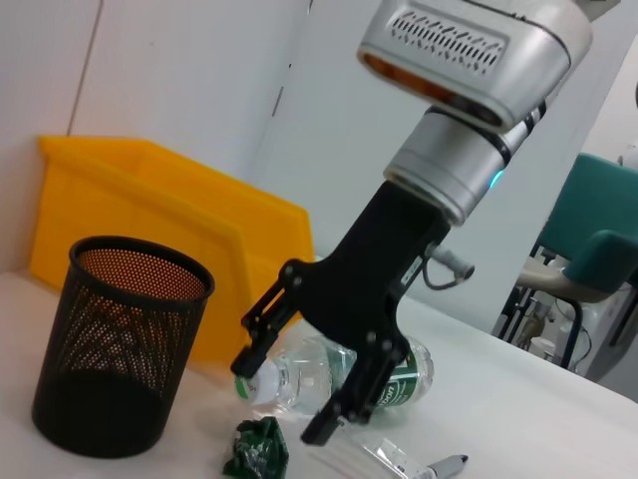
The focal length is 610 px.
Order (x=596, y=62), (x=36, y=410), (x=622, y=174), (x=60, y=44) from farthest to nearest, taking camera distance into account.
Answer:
(x=622, y=174), (x=596, y=62), (x=60, y=44), (x=36, y=410)

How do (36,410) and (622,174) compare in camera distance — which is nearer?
(36,410)

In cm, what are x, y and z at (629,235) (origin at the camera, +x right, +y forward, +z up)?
(81.1, 156.8, 1.8)

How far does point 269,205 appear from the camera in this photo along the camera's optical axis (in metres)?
0.553

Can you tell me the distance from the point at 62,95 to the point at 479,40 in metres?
0.348

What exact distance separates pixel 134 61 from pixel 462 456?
433 millimetres

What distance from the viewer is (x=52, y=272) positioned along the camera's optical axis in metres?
0.503

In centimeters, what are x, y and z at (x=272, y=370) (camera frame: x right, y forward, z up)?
(-2.7, 41.3, -8.8)

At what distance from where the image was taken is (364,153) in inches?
33.28

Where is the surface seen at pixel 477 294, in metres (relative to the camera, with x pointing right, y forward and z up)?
(0.224, 0.827, -0.072)

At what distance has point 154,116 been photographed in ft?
2.001

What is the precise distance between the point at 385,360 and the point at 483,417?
0.947ft

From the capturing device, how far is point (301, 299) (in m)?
0.332

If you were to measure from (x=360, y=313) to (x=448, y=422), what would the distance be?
25.5 cm

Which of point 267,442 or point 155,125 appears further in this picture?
point 155,125

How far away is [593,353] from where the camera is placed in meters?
1.953

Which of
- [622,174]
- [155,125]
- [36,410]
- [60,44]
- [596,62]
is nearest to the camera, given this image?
[36,410]

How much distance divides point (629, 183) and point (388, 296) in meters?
1.537

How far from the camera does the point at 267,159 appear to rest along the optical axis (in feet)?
2.932

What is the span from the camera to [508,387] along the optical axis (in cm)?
64.9

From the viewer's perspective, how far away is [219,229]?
0.431m

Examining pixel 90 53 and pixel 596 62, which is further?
pixel 596 62

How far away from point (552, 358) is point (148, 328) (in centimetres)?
181.1
